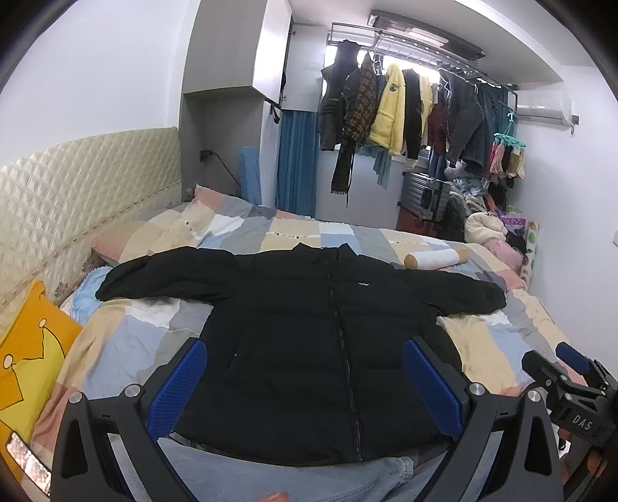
Depth to the spot at (x=238, y=81), please. Give it in metres. Answer: 1.013
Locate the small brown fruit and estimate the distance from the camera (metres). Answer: not in this picture
Along the viewing direction, how far away is the spot at (x=129, y=252)? Give it in metres. Answer: 0.687
Point to the bed, then give the depth in metres. Answer: (x=127, y=340), 0.435 m
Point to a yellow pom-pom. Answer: not in view
